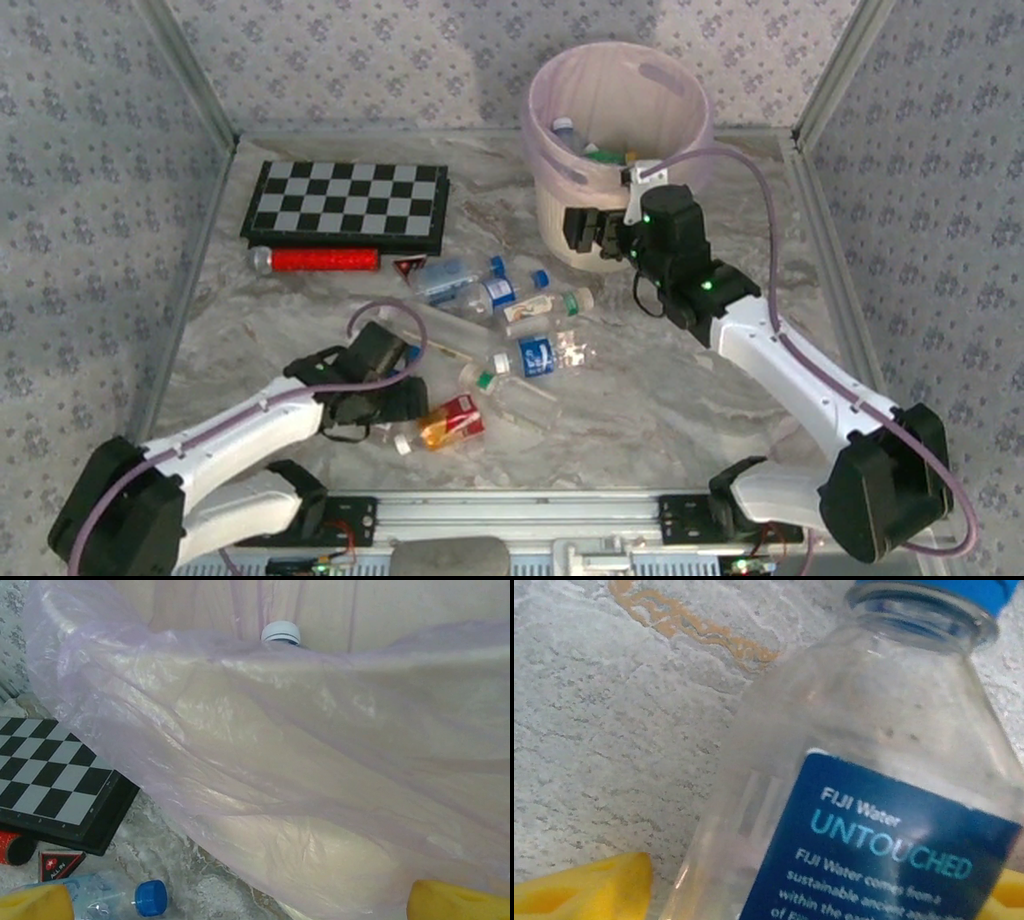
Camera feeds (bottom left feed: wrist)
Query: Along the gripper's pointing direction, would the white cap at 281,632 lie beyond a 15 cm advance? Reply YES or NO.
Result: YES
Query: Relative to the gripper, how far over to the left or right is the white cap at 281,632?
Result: Right by 3 cm
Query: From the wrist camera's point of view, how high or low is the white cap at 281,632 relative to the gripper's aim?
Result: Up by 6 cm
